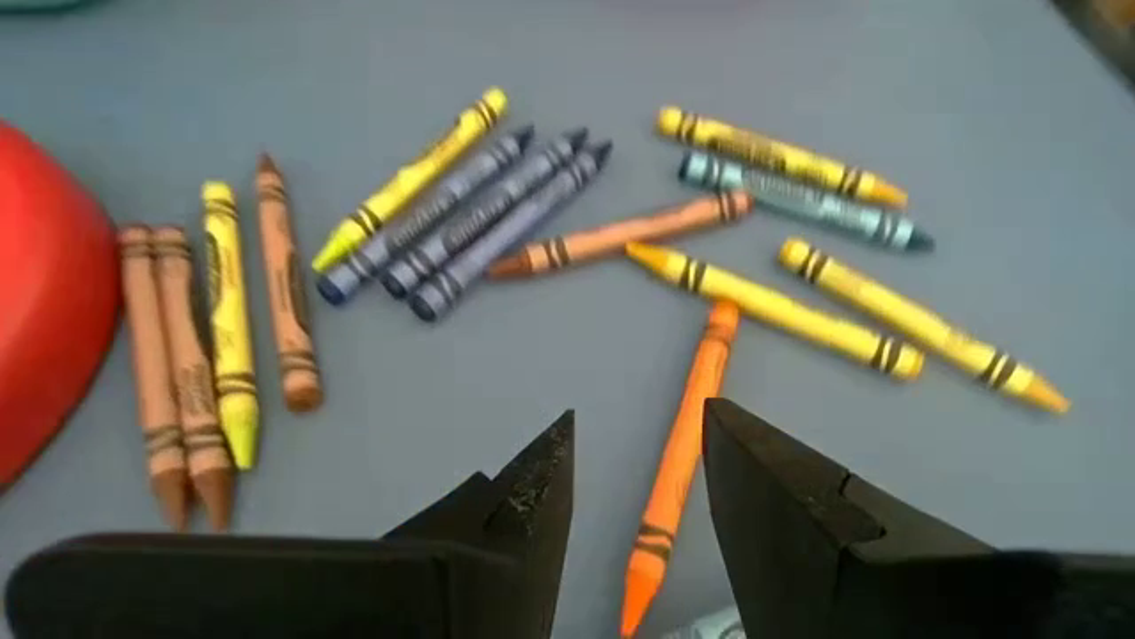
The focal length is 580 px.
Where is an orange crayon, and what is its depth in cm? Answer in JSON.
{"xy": [706, 371], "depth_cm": 15.7}
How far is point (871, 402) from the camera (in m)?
0.164
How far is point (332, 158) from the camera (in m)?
0.193
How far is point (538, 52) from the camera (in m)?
0.232
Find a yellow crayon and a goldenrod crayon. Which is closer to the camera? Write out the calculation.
Yellow crayon: pixel (483, 114), depth ≈ 20.1 cm
Goldenrod crayon: pixel (880, 352), depth ≈ 16.7 cm
Compare the depths: 16.7 < 20.1
Closer to the camera: goldenrod crayon
